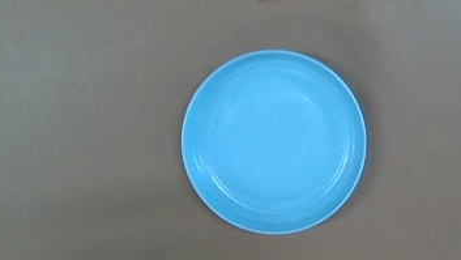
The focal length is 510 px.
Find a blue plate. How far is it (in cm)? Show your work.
Pixel: (276, 141)
Opposite edges: (180, 142), (366, 142)
Size in the image = 366 - 180 = 186 px
Actual size: about 19.9 cm
Depth = focal length * actual size / size in the image = 510 * 19.9 / 186 = 54.6 cm
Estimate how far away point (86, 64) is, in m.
0.57
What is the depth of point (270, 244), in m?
0.57
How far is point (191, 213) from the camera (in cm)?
57.5
